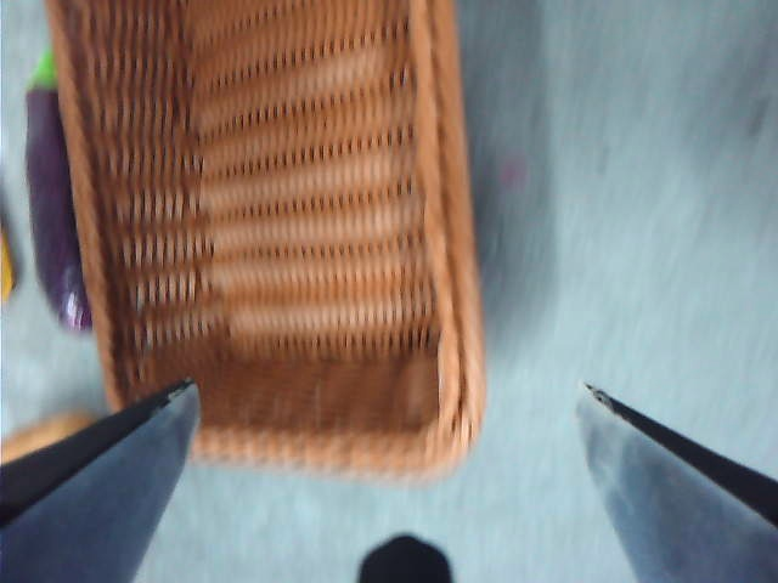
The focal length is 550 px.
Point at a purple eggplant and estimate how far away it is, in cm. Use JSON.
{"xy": [57, 258], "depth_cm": 31.3}
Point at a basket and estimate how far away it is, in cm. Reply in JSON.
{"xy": [271, 191], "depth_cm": 28.1}
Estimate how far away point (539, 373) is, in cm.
25.0
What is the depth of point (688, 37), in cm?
21.1
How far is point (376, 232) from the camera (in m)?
0.263
